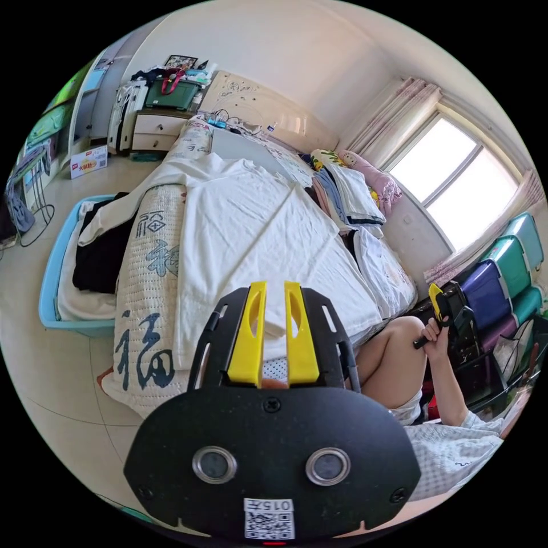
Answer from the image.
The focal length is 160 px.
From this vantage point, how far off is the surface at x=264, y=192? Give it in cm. Looks like 44.8cm.
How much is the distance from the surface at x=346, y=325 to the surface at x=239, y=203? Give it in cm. Roughly 36.0cm.
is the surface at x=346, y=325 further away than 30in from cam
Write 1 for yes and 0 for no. 0
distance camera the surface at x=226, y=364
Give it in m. Roughly 0.064m from the viewpoint.
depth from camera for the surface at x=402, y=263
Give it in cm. Around 128.7cm.
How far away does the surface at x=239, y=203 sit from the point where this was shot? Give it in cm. Estimated at 34.7cm.
